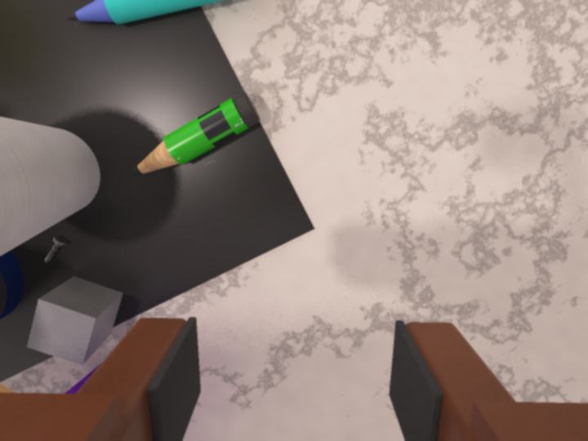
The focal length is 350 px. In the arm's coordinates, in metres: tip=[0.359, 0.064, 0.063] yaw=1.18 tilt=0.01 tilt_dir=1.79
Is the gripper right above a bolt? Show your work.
Bolt: at (57, 243)
Spot straight below the gripper: (294, 229)
Offset right in the image ≈ -0.151 m
Offset up in the image ≈ -0.010 m
Image right, in the arm's axes = (cos(yaw), sin(yaw)) = (cos(1.18), sin(1.18)) = (0.381, 0.925)
Image up, in the arm's axes = (-sin(yaw), cos(yaw)) = (-0.925, 0.381)
Move = offset right × image right + offset up × image up = -0.151 × (0.381, 0.925) + (-0.010) × (-0.925, 0.381) = (-0.048, -0.143) m
New position = tip + move = (0.359, 0.064) + (-0.048, -0.143) = (0.311, -0.079) m
Length of the move = √((-0.048)² + (-0.143)²) = 0.151 m
Lined up (within 0.02 m)? 0.151 ≥ 0.02, so no
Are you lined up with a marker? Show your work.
Marker: at (202, 134)
Spot straight below the gripper: (294, 229)
Offset right in the image ≈ -0.053 m
Offset up in the image ≈ 0.059 m
Image right, in the arm's axes = (cos(yaw), sin(yaw)) = (cos(1.18), sin(1.18)) = (0.381, 0.925)
Image up, in the arm's axes = (-sin(yaw), cos(yaw)) = (-0.925, 0.381)
Move = offset right × image right + offset up × image up = -0.053 × (0.381, 0.925) + 0.059 × (-0.925, 0.381) = (-0.075, -0.027) m
New position = tip + move = (0.359, 0.064) + (-0.075, -0.027) = (0.284, 0.037) m
Length of the move = √((-0.075)² + (-0.027)²) = 0.080 m
Lined up (within 0.02 m)? 0.080 ≥ 0.02, so no
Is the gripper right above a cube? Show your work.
Cube: at (74, 319)
Spot straight below the gripper: (294, 229)
Offset right in the image ≈ -0.129 m
Offset up in the image ≈ -0.049 m
Image right, in the arm's axes = (cos(yaw), sin(yaw)) = (cos(1.18), sin(1.18)) = (0.381, 0.925)
Image up, in the arm's axes = (-sin(yaw), cos(yaw)) = (-0.925, 0.381)
Move = offset right × image right + offset up × image up = -0.129 × (0.381, 0.925) + (-0.049) × (-0.925, 0.381) = (-0.004, -0.138) m
New position = tip + move = (0.359, 0.064) + (-0.004, -0.138) = (0.355, -0.074) m
Length of the move = √((-0.004)² + (-0.138)²) = 0.138 m
Lined up (within 0.02 m)? 0.138 ≥ 0.02, so no
